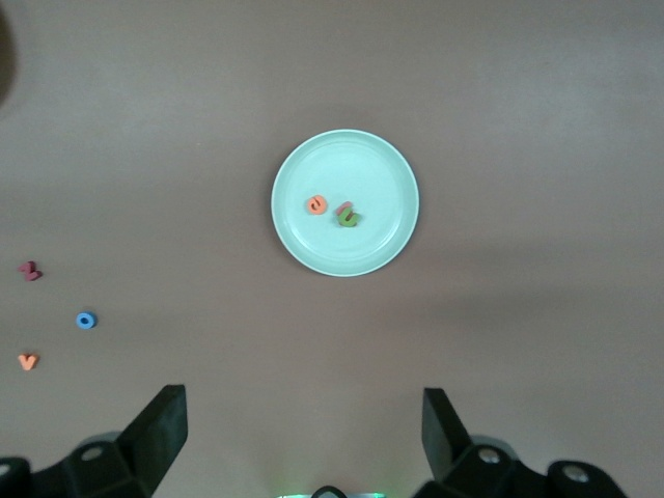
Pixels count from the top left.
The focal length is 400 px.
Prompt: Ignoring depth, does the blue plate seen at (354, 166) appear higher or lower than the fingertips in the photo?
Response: In the photo, the blue plate seen at (354, 166) appears higher than the fingertips.

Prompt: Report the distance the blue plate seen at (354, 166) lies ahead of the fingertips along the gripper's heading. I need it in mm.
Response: Still 401 mm.

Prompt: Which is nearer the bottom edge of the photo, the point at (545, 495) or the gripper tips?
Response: The point at (545, 495) is nearer the bottom of the photo than the gripper tips.

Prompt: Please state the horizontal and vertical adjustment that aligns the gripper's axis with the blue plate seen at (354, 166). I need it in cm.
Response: Move 4.1 cm to the right and 12.9 cm up.

